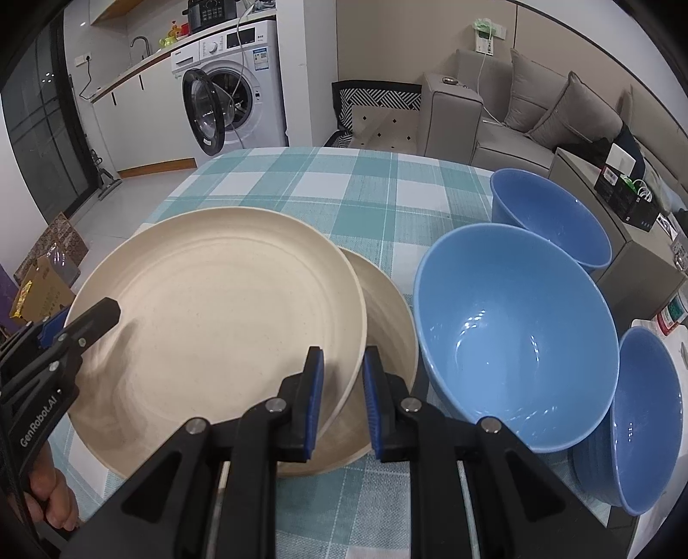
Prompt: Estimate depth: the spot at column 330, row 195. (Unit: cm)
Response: 36.3 cm.

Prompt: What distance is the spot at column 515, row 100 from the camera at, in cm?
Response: 87.2 cm.

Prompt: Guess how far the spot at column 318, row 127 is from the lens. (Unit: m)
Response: 1.210 m.

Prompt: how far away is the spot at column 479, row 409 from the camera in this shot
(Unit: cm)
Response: 16.9 cm.

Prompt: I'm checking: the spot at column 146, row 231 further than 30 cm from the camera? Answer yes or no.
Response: No.

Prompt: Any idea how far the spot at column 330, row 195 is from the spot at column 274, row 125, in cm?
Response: 103.6 cm.

